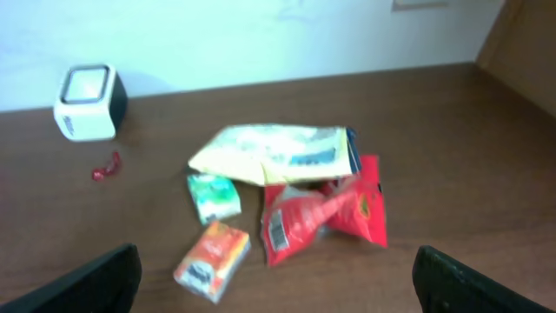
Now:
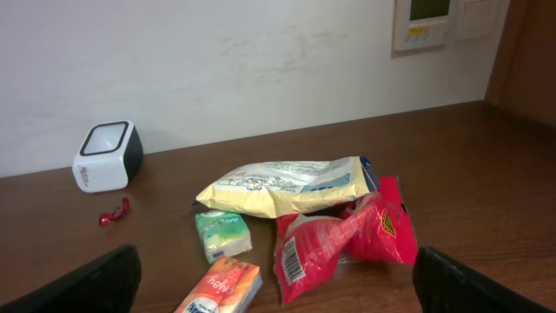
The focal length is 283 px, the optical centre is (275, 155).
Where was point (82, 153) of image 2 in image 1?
[62, 100]
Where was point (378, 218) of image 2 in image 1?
[356, 203]
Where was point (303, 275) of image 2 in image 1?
[287, 245]
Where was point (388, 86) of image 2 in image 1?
[383, 41]
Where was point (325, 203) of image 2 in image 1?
[311, 178]
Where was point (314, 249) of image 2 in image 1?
[297, 224]
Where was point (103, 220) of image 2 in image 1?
[96, 174]
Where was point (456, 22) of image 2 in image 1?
out of view
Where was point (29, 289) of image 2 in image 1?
[36, 240]
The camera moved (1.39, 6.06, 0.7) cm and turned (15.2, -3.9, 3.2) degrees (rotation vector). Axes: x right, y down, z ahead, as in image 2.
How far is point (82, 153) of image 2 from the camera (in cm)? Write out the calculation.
Match in image 1: (62, 100)
Lens distortion: small
Without the rotation = (62, 100) rotated by (-15.2, 3.9, -3.2) degrees = (92, 187)
Disparity in y = 187 − 153 = 34 px
Pixels from centre = 187 − 155 = 32 px
Depth = (focal length × move down − pixels from centre × move ahead) ÷ disparity = (283 × 6.06 − 32 × 0.7) ÷ 34 = (1714.98 − 22.4) ÷ 34 = 1692.58 ÷ 34 = 49.8 cm
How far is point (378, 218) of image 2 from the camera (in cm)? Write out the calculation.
Match in image 1: (356, 203)
Lens distortion: small
Without the rotation = (356, 203) rotated by (-15.2, 3.9, -3.2) degrees = (390, 282)
Disparity in y = 282 − 218 = 64 px
Pixels from centre = 282 − 155 = 127 px
Depth = (focal length × move down − pixels from centre × move ahead) ÷ disparity = (283 × 6.06 − 127 × 0.7) ÷ 64 = (1714.98 − 88.9) ÷ 64 = 1626.08 ÷ 64 = 25.4 cm
